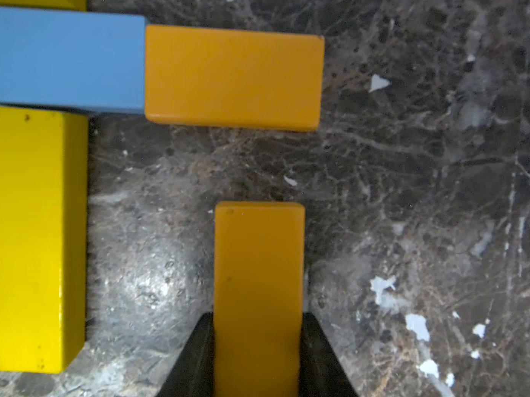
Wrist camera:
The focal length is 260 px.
**Estimate the physical length of the orange block at x=225, y=78 from the picture.**
Roughly 6.0 cm at its longest.

